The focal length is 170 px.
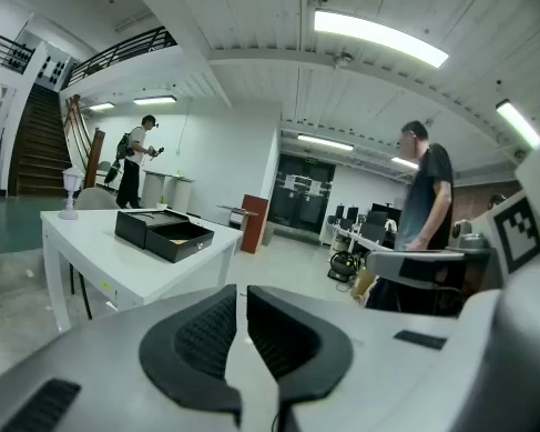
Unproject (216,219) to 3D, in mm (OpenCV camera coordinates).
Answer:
(-1027, 73, 3134)

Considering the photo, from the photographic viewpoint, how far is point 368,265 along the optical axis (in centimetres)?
18.5

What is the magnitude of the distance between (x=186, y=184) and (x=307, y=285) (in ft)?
8.541

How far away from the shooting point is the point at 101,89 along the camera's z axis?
6.921ft

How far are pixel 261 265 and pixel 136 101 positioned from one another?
431.1 cm

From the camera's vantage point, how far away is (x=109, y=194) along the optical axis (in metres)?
0.953

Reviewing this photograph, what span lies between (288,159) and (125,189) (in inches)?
172.24

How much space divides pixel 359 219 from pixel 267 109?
2939 millimetres

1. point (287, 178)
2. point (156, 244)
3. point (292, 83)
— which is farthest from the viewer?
point (287, 178)

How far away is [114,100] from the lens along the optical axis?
2781 millimetres

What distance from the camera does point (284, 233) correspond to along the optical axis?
17.045 feet

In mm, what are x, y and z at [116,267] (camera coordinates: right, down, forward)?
(-338, 124, 278)

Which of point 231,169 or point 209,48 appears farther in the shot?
point 231,169

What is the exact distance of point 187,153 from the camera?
121.29 inches

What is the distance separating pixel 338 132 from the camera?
11.895ft

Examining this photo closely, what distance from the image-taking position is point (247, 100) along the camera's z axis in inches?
117.20

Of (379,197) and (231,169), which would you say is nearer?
(231,169)

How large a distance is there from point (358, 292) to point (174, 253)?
2.477 metres

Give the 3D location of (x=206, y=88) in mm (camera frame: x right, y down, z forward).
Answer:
(-1193, -2574, 2656)

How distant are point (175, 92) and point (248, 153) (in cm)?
231.1

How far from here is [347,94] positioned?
2287mm

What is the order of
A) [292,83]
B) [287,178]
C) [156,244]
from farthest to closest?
[287,178], [292,83], [156,244]

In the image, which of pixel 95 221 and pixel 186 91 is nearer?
pixel 95 221
